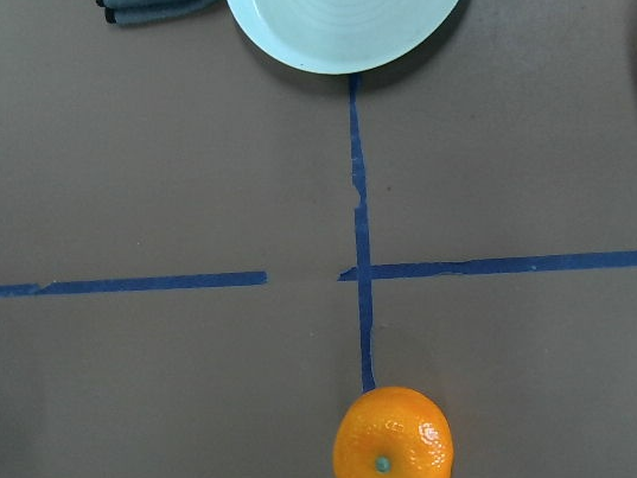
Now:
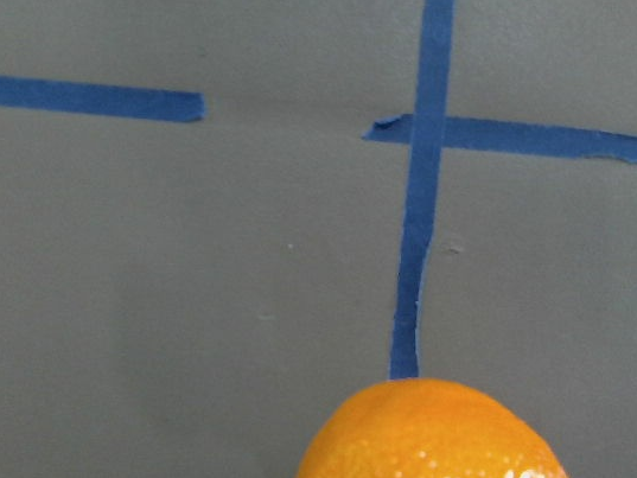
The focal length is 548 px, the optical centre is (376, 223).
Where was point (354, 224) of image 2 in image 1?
[337, 320]
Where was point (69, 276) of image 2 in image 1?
[221, 359]
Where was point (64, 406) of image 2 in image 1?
[227, 417]
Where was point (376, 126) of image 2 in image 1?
[341, 274]
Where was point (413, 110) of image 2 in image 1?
[356, 265]
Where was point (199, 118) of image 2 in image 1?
[266, 281]
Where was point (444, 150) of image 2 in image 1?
[372, 281]
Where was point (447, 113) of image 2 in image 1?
[371, 264]
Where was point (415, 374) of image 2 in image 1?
[374, 386]
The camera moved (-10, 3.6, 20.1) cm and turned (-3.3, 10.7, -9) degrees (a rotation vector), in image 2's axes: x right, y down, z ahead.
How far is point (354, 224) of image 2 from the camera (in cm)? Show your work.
Match in image 1: (337, 320)
Lens distortion: small
With the camera's turn undone = (337, 320) rotated by (3.3, -10.7, 9) degrees = (220, 275)
Parallax in x = 220 − 354 = -134 px
Pixels from centre = 220 − 376 = -156 px
Depth = (focal length × move right − pixels from centre × move ahead) ÷ parallax = (548 × (-10) − (-156) × 20.1) ÷ (-134) = (-5480 − (-3135.6)) ÷ (-134) = -2344.4 ÷ (-134) = 17.5 cm
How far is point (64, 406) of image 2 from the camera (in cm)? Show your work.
Match in image 1: (227, 417)
Lens distortion: small
With the camera's turn undone = (227, 417) rotated by (3.3, -10.7, 9) degrees = (85, 360)
Parallax in y = 360 − 406 = -46 px
Pixels from centre = 360 − 223 = 137 px
Depth = (focal length × move down − pixels from centre × move ahead) ÷ parallax = (548 × 3.6 − 137 × 20.1) ÷ (-46) = (1972.8 − 2753.7) ÷ (-46) = -780.9 ÷ (-46) = 17.0 cm
